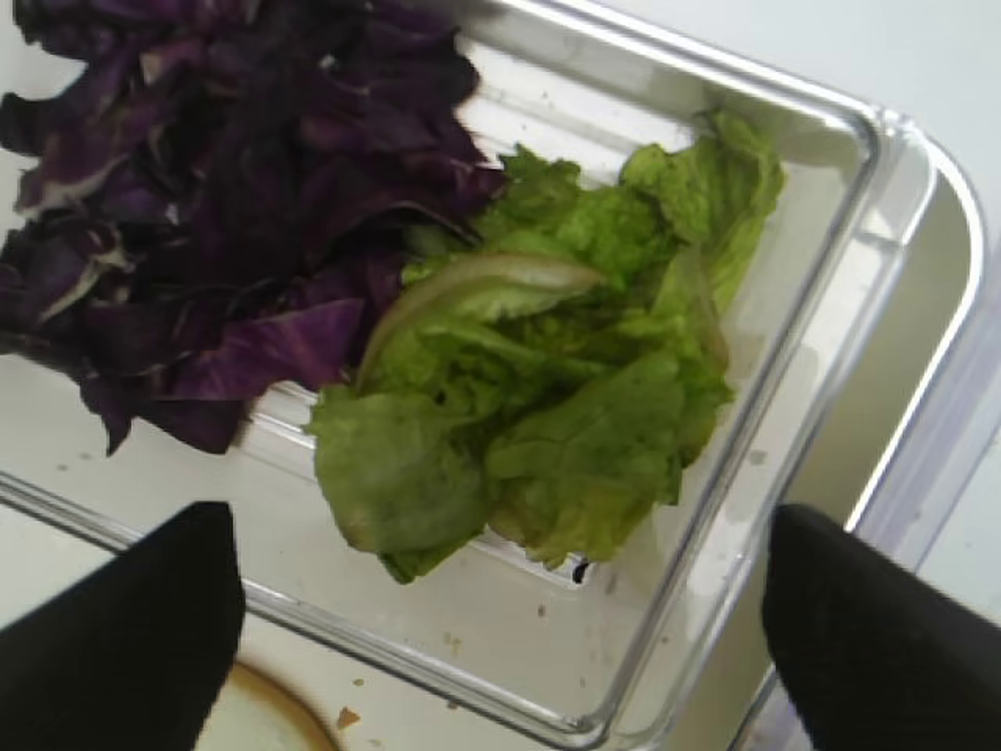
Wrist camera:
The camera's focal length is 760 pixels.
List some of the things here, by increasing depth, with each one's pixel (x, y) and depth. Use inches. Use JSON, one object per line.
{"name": "green lettuce", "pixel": [546, 382], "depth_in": 6.3}
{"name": "purple cabbage", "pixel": [218, 210], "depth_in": 6.4}
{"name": "clear plastic tray", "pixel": [609, 657], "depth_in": 8.2}
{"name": "round beige plate", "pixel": [252, 712], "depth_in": 8.3}

